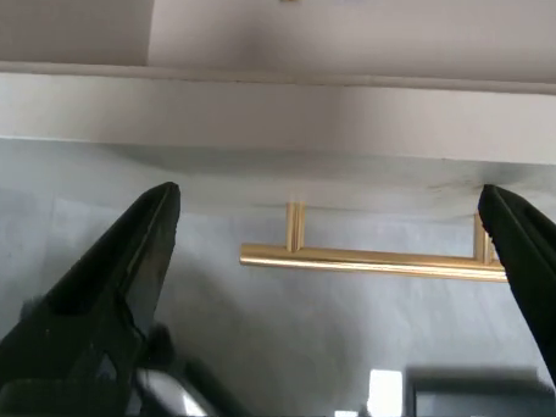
* **the spot at (457,379) range from camera:** 25.3 in
* **depth to the spot at (346,362):** 26.0 in
* **the spot at (193,316) distance from viewpoint:** 27.2 in
* **camera-to-spot at (443,318) distance:** 25.3 in
* **the spot at (189,323) observed depth:** 27.2 in
* **camera-to-spot at (51,231) distance:** 29.4 in
* **the spot at (72,207) depth estimate:** 29.3 in
